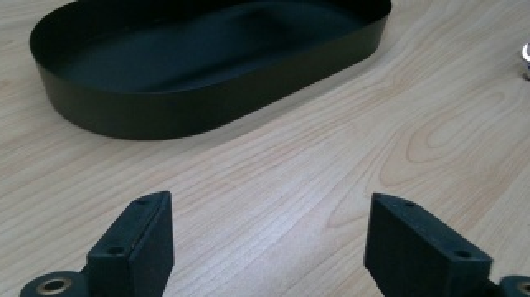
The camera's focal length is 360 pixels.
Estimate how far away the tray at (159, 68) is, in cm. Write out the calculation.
Real size ≈ 20.1 cm
Edge pixels: (38, 70), (339, 70)
Size in pixels = 339 - 38 = 301 px
Distance from the camera = focal length × real size / size in pixels = 360 × 20.1 / 301 = 24.0 cm
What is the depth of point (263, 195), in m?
0.184
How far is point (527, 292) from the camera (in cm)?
6.3
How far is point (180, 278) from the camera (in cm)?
15.1
